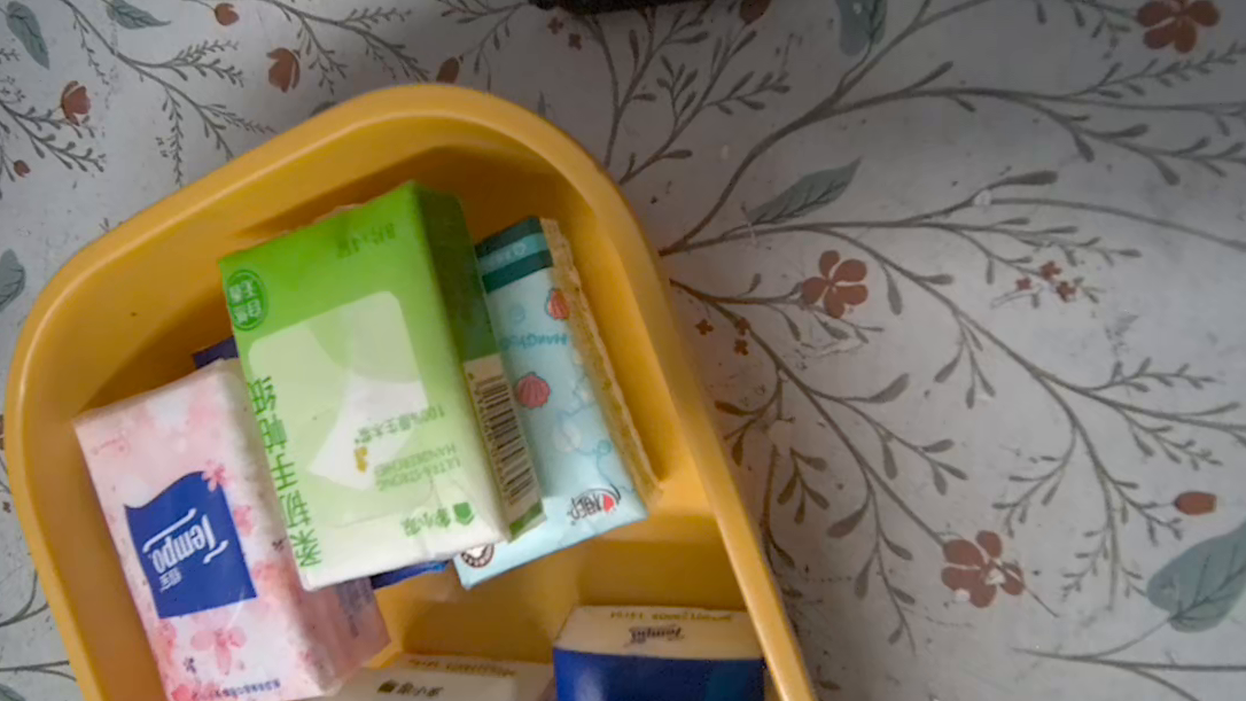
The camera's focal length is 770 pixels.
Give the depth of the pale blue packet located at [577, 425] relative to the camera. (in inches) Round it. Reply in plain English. Looking through the camera, the pale blue packet located at [577, 425] is about 7 inches away.
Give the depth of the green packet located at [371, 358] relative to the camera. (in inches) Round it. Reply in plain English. Looking through the camera, the green packet located at [371, 358] is about 7 inches away.
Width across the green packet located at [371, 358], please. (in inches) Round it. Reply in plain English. In reality, the green packet located at [371, 358] is 2 inches wide.
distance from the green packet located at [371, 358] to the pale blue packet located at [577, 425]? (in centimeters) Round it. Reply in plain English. From the green packet located at [371, 358] to the pale blue packet located at [577, 425] it is 5 centimeters.
